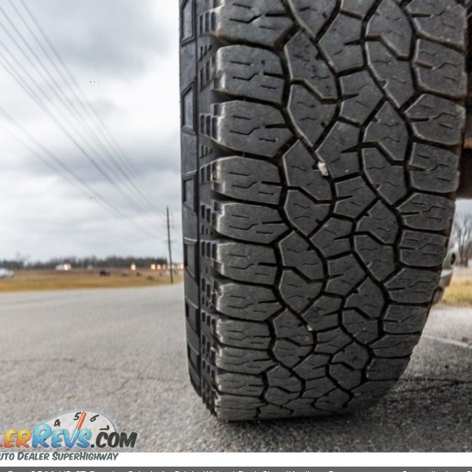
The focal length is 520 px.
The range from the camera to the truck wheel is 516 millimeters.
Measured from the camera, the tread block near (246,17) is 496 millimeters away.
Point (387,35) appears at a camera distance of 510 millimeters.
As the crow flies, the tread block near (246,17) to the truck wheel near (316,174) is 163 millimeters.
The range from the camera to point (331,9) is 504 millimeters.
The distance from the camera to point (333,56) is 508 millimeters.
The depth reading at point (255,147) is 503 millimeters.
